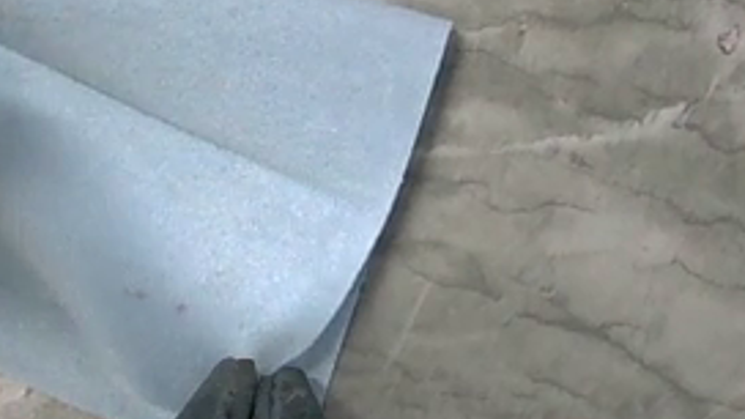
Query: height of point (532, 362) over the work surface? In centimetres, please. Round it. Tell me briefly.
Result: It's 0 cm up.
